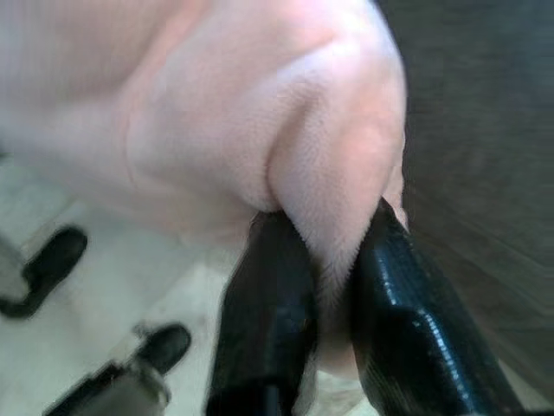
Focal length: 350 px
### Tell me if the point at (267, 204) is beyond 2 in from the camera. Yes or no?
yes

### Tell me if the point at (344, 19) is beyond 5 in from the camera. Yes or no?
no

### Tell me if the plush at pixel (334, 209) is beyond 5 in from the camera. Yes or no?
no

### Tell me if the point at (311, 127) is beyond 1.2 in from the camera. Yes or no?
yes

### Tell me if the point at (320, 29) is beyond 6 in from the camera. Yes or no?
no

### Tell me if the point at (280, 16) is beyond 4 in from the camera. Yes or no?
no

